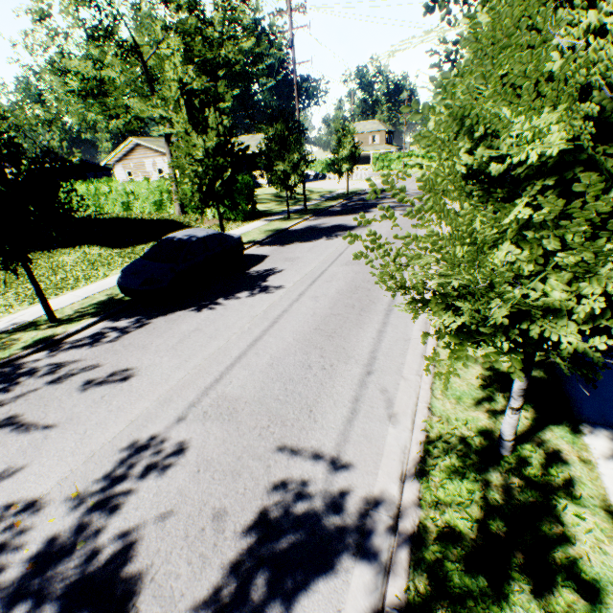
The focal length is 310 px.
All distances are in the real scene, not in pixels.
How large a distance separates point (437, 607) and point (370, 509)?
1.06m

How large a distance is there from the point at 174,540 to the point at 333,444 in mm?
2228

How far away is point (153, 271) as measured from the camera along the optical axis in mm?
9555

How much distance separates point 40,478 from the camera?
14.2 feet

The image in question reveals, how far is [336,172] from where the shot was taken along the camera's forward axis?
29891 mm

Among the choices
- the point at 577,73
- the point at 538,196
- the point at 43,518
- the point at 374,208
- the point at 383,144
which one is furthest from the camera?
the point at 383,144

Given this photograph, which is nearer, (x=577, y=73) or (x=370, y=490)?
(x=577, y=73)

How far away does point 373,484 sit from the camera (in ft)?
12.8

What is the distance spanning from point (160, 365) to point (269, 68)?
9600cm

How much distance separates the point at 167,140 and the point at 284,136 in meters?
8.74

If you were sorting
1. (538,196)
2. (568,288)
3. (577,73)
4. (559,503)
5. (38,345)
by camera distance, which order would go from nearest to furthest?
(577,73) < (538,196) < (568,288) < (559,503) < (38,345)

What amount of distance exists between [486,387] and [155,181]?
2586 cm

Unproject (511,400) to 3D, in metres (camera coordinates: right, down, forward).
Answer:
(2.46, 1.13, 3.66)

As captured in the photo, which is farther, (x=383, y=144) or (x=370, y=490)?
(x=383, y=144)

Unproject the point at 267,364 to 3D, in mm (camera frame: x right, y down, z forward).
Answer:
(-803, 1200, 6348)

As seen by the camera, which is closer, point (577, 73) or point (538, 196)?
point (577, 73)

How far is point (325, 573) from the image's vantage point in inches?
122

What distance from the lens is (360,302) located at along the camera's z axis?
8648 mm

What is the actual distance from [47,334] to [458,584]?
10.0 m

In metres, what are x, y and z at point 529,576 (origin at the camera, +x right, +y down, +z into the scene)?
(2.08, 2.52, 2.86)

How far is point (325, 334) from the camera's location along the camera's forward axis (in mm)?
7223

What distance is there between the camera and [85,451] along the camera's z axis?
4.69 meters

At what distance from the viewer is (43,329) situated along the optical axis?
27.7ft
